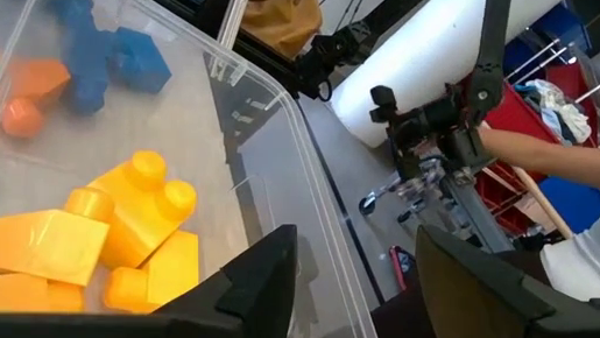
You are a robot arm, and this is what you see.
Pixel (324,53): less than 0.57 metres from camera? no
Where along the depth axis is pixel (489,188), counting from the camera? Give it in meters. 3.02 metres
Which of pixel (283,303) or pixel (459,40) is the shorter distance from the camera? pixel (283,303)
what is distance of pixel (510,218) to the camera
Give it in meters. 3.16 metres
